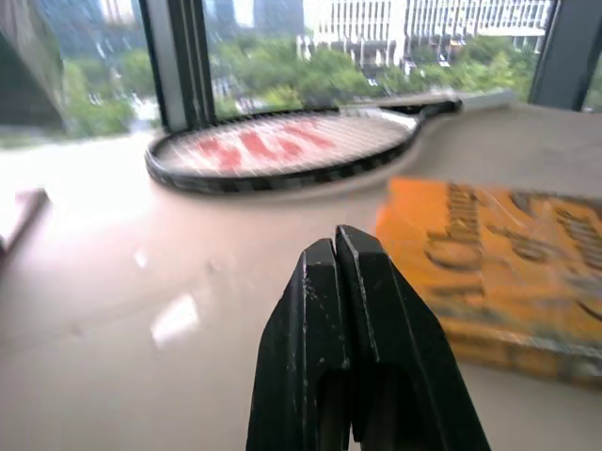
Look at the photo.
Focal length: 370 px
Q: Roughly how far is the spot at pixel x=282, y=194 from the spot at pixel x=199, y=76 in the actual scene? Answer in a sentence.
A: The distance is about 56.2 cm.
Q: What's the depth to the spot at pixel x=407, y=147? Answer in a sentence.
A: I'd estimate 40.6 cm.
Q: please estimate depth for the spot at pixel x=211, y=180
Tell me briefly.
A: Depth: 34.3 cm.
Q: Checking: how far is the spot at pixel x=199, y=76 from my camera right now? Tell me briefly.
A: 78.0 cm, roughly.
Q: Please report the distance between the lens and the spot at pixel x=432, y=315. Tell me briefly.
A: About 6.8 cm from the camera.
